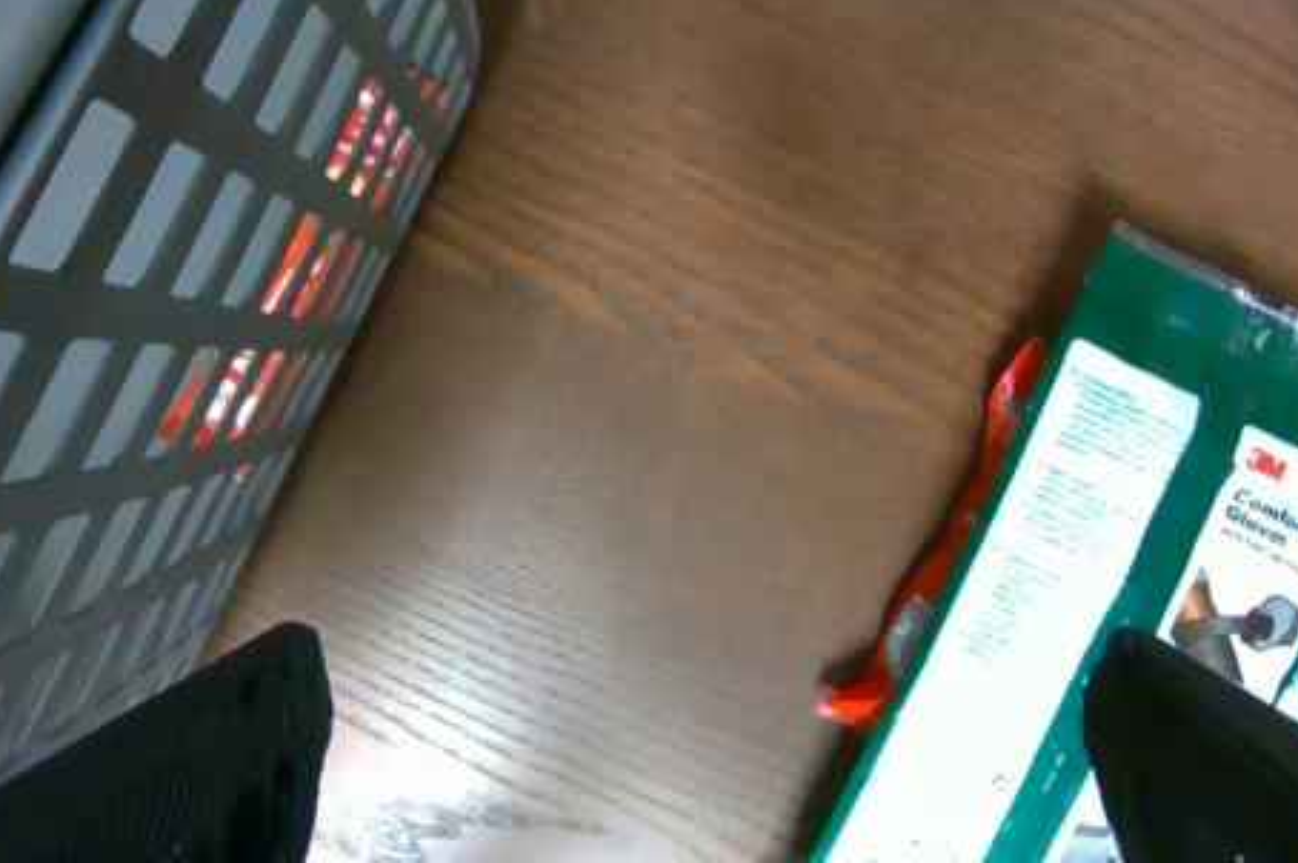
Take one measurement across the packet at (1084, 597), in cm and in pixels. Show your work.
True size ~ 12.3 cm
Opposite edges: (975, 545), (1279, 690)
Apparent size = sqrt((1279 - 975)**2 + (690 - 545)**2) = 337 px
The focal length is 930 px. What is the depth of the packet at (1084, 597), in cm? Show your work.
Distance from the camera = focal length * true size / apparent size = 930 * 12.3 / 337 = 33.9 cm
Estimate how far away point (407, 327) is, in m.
0.366
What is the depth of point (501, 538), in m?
0.364
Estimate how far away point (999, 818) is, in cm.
32.4
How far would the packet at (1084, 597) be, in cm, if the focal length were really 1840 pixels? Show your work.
Distance from the camera = focal length * true size / apparent size = 1840 * 12.3 / 337 = 67.2 cm
